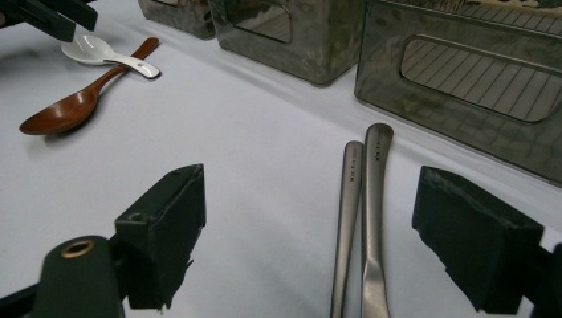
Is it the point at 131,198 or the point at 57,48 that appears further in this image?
the point at 57,48

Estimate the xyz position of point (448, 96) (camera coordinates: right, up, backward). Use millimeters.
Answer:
(105, 39, -179)

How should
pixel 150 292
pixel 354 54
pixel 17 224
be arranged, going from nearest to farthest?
1. pixel 150 292
2. pixel 17 224
3. pixel 354 54

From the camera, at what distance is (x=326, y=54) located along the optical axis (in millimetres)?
230

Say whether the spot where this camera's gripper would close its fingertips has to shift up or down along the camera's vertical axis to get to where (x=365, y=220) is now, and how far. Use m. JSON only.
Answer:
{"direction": "down", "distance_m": 0.027}

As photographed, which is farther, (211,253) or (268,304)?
(211,253)

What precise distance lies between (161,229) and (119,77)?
11.51 inches

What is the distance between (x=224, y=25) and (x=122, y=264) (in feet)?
0.913

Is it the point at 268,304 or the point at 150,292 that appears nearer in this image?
the point at 150,292

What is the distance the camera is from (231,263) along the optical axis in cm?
15.0

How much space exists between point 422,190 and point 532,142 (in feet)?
0.386

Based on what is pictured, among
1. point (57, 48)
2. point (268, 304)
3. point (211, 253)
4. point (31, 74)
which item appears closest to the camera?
point (268, 304)

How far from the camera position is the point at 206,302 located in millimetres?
138

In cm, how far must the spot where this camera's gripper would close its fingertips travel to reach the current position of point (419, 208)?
4.2

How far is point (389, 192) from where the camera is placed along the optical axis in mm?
170

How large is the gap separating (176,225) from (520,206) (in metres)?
0.176

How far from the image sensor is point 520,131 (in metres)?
0.162

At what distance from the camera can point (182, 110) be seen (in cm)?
24.8

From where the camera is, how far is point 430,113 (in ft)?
0.638

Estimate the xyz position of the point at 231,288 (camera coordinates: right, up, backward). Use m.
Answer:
(-0.024, -0.064, -0.141)

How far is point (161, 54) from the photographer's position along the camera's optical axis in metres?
0.326

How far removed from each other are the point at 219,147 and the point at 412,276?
0.480 feet

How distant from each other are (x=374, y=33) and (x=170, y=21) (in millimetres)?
290

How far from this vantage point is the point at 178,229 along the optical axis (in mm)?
75

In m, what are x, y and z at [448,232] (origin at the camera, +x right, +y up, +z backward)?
(0.048, -0.021, -0.082)

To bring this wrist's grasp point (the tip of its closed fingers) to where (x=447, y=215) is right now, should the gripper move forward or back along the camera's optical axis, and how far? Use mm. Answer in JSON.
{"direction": "back", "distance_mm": 30}

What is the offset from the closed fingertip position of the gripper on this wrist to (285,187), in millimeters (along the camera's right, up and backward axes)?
(-6, -11, -68)
